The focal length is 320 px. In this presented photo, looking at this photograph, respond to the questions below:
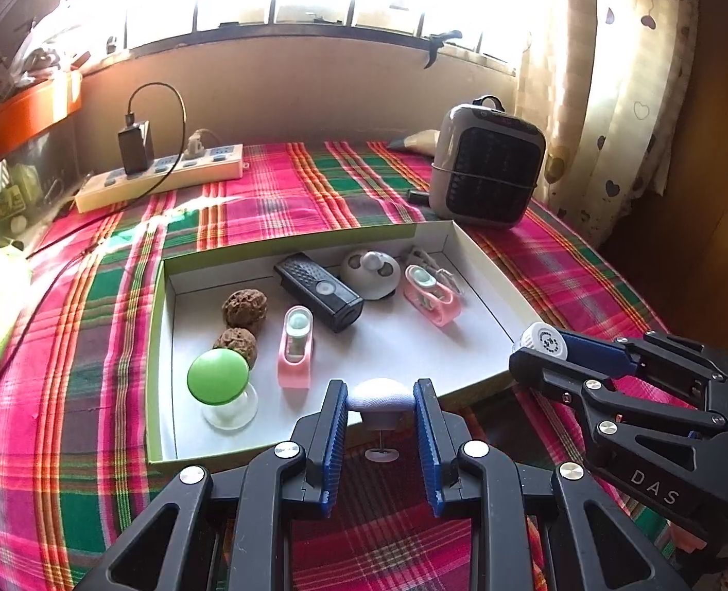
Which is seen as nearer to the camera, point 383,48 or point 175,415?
point 175,415

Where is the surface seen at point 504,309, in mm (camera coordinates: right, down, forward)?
(107, 10, 226)

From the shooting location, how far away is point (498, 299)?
23.1 cm

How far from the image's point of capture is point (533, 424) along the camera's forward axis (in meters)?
0.17

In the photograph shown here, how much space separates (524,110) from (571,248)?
311mm

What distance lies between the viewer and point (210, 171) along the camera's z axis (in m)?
0.35

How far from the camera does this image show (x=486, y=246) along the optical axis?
1.030 feet

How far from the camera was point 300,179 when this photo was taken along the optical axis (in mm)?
380

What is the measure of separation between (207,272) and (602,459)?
0.823ft

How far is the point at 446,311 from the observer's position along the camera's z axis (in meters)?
0.21

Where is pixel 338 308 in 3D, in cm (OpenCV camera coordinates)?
(-1.6, 0.8, 19.5)

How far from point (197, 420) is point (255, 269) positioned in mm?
118

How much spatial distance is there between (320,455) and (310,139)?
0.59 m

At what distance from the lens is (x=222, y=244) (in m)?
0.27

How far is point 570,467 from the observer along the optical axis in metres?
0.06

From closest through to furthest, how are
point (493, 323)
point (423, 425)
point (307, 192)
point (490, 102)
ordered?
point (423, 425) < point (493, 323) < point (307, 192) < point (490, 102)

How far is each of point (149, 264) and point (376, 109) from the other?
49.7 cm

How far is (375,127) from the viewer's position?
56.5 cm

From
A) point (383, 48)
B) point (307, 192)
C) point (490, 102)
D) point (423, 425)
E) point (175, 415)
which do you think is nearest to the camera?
point (423, 425)

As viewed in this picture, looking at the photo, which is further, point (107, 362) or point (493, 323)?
point (493, 323)

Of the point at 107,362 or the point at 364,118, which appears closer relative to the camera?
the point at 107,362

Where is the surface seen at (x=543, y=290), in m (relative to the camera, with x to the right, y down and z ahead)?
(0.176, -0.006, 0.275)

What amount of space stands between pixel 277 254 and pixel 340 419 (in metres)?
0.16
